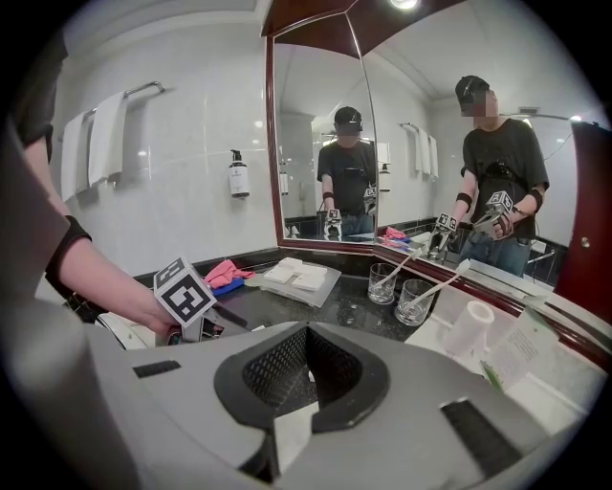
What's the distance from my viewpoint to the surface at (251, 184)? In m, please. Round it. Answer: 0.51m
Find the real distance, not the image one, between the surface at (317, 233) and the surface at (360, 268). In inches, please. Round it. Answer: 8in
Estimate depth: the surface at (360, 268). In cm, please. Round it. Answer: 51cm
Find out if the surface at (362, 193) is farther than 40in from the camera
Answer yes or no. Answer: No
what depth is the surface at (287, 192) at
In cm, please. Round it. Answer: 54cm
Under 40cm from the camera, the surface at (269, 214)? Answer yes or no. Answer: No
